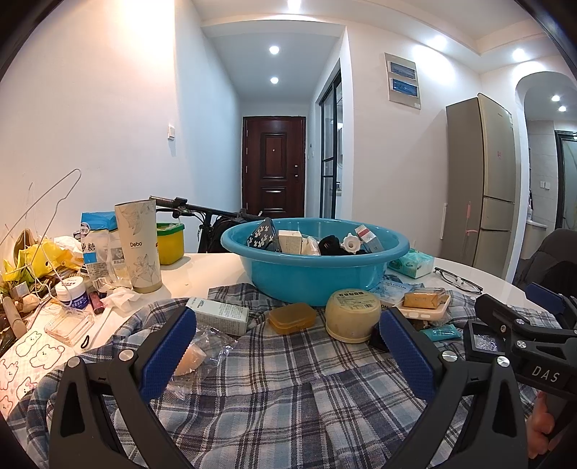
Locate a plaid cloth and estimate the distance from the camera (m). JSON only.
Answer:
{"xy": [289, 390], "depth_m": 0.182}

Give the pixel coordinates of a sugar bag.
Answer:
(96, 249)

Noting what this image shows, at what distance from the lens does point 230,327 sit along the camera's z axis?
25.0 centimetres

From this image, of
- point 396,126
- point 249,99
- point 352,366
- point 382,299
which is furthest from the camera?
point 249,99

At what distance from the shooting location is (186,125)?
138.3 cm

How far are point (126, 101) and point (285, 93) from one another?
3236 mm

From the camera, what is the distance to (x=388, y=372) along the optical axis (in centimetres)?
19.6

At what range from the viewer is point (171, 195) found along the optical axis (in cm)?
130.8

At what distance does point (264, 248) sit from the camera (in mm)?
388

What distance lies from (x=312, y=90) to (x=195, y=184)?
8.594 ft

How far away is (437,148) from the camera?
148.3cm

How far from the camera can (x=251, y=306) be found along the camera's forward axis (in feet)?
1.083

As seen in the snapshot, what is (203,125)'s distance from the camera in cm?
176.3

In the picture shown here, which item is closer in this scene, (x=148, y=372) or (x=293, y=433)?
(x=148, y=372)

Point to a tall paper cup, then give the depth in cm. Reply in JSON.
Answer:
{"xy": [139, 245], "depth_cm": 32.4}

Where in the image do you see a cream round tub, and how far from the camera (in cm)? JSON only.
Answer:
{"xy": [352, 319], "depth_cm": 24.0}

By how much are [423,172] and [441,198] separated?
0.314 metres

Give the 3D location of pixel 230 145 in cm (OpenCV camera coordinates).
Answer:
(-84.3, -143.0, 293.7)

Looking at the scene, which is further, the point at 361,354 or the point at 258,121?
the point at 258,121

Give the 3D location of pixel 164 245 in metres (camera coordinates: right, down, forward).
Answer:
(-0.293, 0.003, 0.471)

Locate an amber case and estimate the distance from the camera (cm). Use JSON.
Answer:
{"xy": [292, 318], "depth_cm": 28.3}

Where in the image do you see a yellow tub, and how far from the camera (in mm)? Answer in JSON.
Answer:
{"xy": [170, 242], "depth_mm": 480}

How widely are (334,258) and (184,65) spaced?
1.755 meters
